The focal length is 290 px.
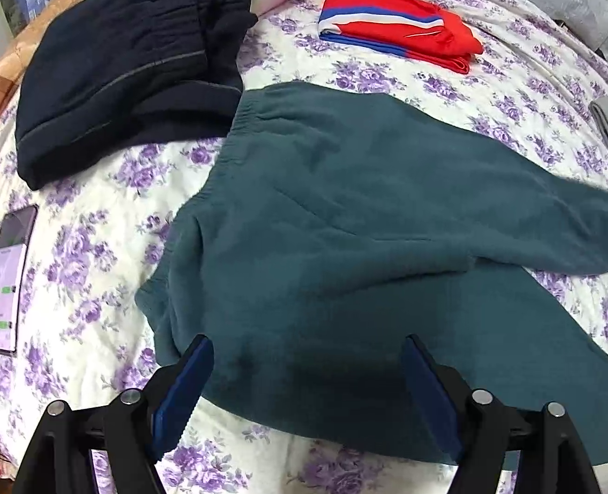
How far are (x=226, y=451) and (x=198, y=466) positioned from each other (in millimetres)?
24

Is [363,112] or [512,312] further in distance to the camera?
[363,112]

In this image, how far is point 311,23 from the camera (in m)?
0.31

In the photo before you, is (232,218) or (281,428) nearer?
(281,428)

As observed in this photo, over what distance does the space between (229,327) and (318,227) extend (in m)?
0.09

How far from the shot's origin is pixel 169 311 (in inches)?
6.32

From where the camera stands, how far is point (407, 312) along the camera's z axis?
172 millimetres

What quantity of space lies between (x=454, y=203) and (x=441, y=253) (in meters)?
0.06

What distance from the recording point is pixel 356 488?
13.5 cm

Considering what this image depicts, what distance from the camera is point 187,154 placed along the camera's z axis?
0.22m

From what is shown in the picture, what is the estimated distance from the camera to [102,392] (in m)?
0.14

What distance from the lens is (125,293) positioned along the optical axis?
0.556 ft

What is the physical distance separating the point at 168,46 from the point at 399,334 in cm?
28.2

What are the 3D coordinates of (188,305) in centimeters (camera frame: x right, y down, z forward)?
(-6.9, 3.4, 16.0)

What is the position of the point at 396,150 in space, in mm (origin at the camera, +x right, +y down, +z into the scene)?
(74, -79, 213)

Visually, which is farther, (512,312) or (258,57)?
(258,57)

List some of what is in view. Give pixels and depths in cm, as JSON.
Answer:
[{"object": "flowered bed", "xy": [90, 249], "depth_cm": 18.0}, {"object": "teal pants", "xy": [355, 249], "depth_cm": 18.8}]

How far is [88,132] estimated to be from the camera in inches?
6.79
